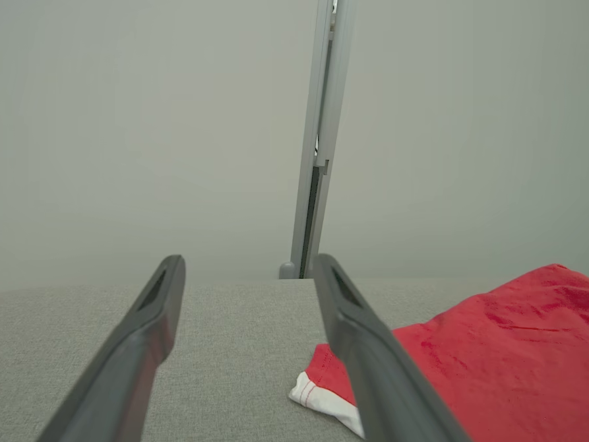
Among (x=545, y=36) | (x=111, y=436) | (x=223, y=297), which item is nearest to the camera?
(x=111, y=436)

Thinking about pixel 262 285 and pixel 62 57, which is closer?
pixel 262 285

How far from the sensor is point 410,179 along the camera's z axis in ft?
2.713

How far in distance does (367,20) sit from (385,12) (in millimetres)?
39

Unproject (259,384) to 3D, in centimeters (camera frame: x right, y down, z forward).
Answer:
(-3.2, 15.1, 28.5)

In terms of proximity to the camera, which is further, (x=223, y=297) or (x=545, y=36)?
(x=545, y=36)

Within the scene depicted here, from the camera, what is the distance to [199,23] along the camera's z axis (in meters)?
0.624

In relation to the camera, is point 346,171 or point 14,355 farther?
point 346,171

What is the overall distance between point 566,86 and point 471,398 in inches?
34.40

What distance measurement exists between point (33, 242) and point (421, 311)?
2.649 ft

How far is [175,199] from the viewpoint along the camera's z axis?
72.0 cm

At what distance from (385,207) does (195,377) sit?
2.185 ft

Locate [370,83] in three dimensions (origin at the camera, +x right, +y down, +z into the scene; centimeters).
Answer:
(16.2, -29.6, 73.2)

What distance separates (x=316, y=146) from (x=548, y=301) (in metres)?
0.527

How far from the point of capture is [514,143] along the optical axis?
0.850 meters

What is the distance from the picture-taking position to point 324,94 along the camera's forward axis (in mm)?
733

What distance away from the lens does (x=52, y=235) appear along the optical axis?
67.8 centimetres

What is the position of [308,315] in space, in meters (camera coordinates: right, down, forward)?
(0.018, 0.119, 0.404)

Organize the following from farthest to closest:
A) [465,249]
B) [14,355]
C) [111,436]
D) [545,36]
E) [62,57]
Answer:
[465,249]
[545,36]
[62,57]
[14,355]
[111,436]

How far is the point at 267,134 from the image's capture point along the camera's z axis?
2.375 feet

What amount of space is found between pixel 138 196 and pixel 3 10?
1.360ft

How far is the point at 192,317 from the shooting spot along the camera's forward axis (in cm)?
37.3

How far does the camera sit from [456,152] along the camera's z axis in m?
0.826
